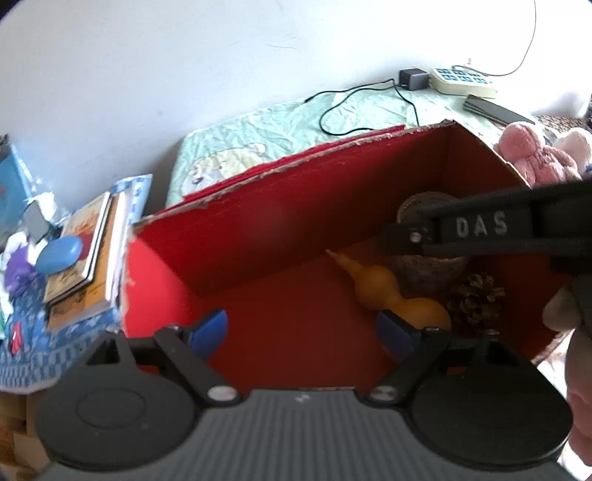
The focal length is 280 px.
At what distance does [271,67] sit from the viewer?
439 millimetres

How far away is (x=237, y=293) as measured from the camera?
0.289 metres

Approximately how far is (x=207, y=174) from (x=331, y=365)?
358 mm

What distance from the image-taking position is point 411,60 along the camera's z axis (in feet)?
1.529

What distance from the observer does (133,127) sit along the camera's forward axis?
17.10 inches

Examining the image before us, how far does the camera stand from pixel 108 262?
1.059ft

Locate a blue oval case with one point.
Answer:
(59,255)

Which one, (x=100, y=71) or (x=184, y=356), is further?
(x=100, y=71)

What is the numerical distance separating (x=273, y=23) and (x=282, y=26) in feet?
0.057

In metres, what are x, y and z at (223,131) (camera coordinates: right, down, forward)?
(-0.161, -0.232, 0.500)

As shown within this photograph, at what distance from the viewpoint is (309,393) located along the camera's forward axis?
0.061 metres

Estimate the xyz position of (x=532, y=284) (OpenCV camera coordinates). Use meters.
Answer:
(0.196, 0.032, 0.174)

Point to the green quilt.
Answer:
(281,126)

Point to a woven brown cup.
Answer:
[429,266]

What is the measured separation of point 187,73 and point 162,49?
7.3 cm

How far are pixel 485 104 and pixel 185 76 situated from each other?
58.8cm

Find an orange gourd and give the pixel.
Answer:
[392,292]

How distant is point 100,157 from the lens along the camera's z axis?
1.453 feet

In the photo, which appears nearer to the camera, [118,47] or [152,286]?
[152,286]

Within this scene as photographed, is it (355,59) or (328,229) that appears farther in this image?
(355,59)

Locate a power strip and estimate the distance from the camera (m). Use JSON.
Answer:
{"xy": [464, 81], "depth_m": 0.438}

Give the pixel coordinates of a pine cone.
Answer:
[476, 298]

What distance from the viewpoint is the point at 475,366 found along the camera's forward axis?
0.212 ft
